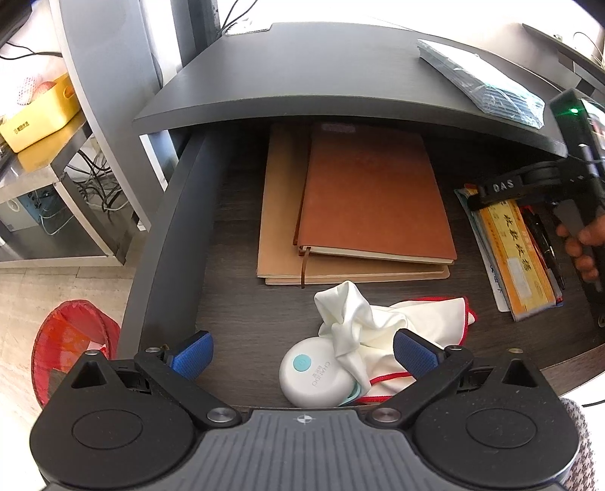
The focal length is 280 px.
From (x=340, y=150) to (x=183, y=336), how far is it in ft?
0.806

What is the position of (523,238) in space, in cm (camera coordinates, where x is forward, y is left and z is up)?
(26.8, -26.7, 3.1)

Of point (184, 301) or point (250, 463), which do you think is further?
point (184, 301)

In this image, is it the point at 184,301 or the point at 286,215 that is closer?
the point at 184,301

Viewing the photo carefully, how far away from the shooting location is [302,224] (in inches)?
9.49

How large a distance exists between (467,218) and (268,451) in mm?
328

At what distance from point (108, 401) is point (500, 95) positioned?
30.8 centimetres

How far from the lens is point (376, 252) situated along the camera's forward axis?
0.228 m

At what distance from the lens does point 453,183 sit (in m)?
0.323

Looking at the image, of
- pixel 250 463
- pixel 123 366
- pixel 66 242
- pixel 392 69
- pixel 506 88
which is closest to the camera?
pixel 250 463

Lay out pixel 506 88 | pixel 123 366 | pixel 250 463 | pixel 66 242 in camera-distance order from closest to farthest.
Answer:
pixel 250 463, pixel 123 366, pixel 506 88, pixel 66 242

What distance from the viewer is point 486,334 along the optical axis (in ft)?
0.717

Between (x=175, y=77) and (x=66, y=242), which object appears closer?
(x=175, y=77)

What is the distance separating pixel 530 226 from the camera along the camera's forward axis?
0.276 meters

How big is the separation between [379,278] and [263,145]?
0.779 feet

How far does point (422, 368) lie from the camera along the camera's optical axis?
10.4cm

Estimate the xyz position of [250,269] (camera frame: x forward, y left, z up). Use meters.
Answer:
(0.254, 0.051, -0.004)

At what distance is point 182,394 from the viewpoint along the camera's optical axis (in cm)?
6.6

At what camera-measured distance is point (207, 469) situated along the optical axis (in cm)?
4.1

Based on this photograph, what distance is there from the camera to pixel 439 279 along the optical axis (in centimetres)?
25.1

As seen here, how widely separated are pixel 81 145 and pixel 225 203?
1.428ft

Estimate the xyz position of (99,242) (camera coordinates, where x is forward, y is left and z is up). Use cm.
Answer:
(53.2, 48.8, 5.1)
